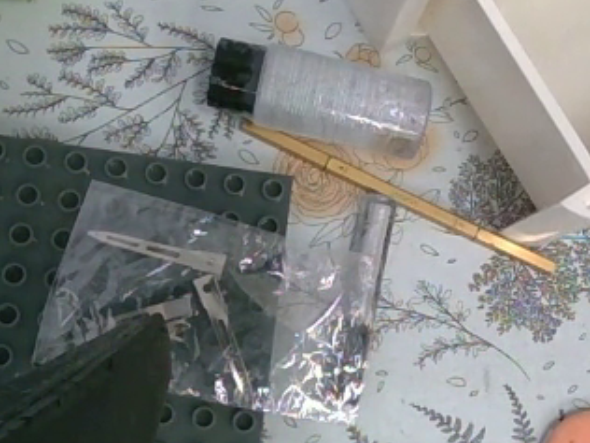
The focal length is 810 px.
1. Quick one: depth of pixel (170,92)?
In camera coordinates, pixel (170,92) has a depth of 359 mm.
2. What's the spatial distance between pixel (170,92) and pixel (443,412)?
The actual distance between pixel (170,92) and pixel (443,412) is close to 183 mm.
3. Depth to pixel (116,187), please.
Pixel (116,187) lies at roughly 332 mm from the camera.
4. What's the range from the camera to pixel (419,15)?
Pixel (419,15) has a depth from the camera of 331 mm.
